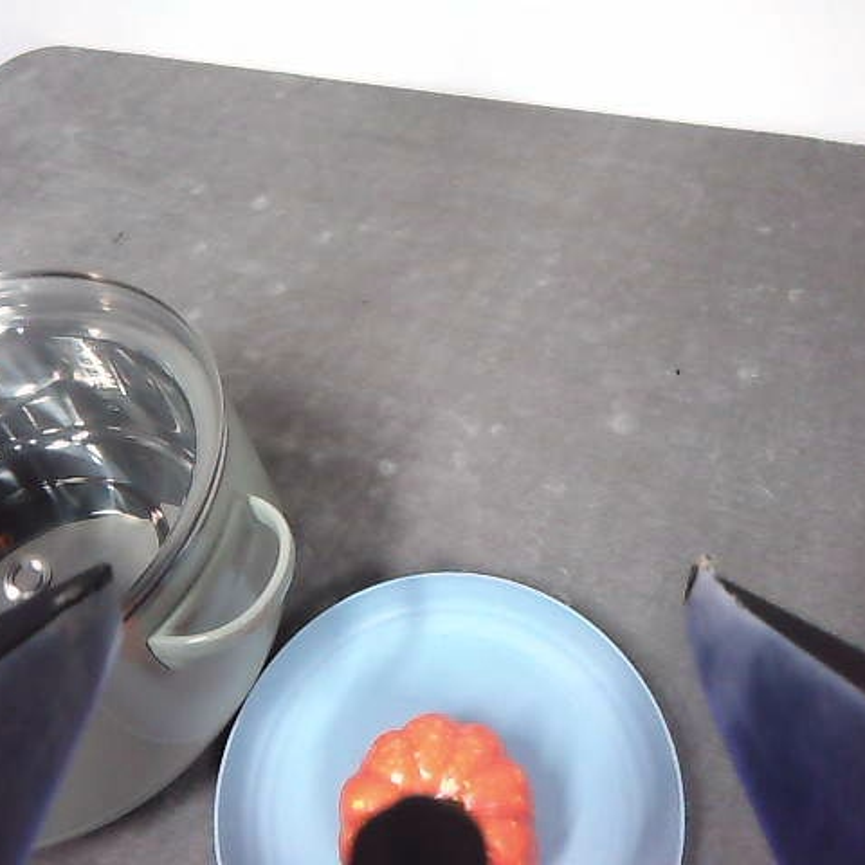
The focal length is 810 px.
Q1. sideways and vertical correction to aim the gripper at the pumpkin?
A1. Right 1.4 centimetres; down 16.8 centimetres.

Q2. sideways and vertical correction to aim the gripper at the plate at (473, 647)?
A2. Right 3.5 centimetres; down 17.8 centimetres.

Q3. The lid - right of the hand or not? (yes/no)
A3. No.

